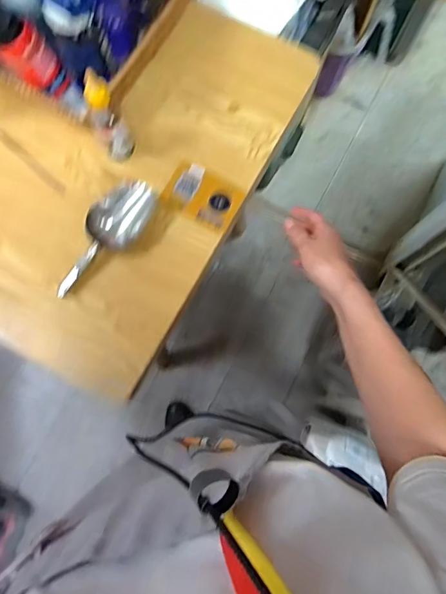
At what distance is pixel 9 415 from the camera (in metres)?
1.42

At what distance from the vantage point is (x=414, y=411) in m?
0.39

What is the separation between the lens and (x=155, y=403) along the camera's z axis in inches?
54.98

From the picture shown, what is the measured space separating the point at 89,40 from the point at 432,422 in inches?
25.08

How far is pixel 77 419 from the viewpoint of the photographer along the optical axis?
1391mm

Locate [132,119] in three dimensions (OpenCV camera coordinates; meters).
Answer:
(-0.158, -0.309, 0.724)

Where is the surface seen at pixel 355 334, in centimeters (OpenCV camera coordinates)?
(14.2, 4.0, 44.8)

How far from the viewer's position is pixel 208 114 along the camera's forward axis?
74.2 cm

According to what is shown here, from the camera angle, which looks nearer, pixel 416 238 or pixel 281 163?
pixel 416 238

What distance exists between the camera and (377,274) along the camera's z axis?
4.831 feet

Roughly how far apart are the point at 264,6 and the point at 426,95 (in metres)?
1.09

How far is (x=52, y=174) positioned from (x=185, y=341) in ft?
2.71

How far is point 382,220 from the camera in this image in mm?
1527

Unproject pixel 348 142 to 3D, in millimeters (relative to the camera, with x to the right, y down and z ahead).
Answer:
(493, -607, 1637)

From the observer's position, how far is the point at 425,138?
1.62 m

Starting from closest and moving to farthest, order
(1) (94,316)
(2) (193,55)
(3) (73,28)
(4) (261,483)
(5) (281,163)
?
(4) (261,483)
(3) (73,28)
(1) (94,316)
(2) (193,55)
(5) (281,163)

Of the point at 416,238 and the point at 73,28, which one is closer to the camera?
the point at 73,28

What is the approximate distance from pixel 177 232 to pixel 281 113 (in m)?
0.28

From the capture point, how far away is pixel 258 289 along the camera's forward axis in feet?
4.93

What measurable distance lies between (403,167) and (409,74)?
47.0 cm

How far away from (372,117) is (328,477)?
1.68 meters

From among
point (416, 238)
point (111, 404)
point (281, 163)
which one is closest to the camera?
point (416, 238)
